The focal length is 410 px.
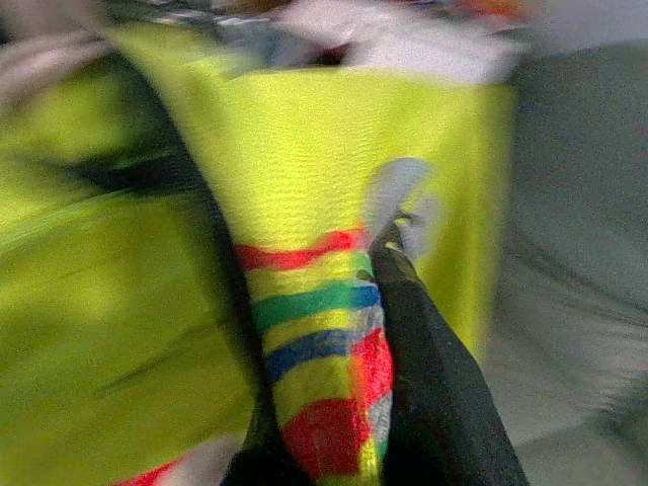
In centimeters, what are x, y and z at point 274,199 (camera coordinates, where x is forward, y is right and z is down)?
(6.4, -0.8, -0.6)

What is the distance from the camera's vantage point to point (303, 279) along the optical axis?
59mm

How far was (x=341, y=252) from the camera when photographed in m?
0.06

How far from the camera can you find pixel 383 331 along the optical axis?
0.06 m

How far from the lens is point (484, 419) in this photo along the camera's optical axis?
0.06 meters

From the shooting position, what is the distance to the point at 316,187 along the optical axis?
69mm

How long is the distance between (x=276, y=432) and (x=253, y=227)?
0.03 m

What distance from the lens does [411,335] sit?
63 mm

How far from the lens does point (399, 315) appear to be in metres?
0.07

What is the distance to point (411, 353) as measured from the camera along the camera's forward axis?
0.200 feet

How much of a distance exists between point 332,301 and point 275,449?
0.88 inches

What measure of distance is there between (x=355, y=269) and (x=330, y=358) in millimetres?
15

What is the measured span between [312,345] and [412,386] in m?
0.02

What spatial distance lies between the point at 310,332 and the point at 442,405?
2.1cm

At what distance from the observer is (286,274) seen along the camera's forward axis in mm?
59

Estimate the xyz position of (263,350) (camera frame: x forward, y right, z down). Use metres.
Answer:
(0.059, -0.009, 0.016)

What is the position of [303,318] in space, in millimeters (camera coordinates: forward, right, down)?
(57, -3, 11)
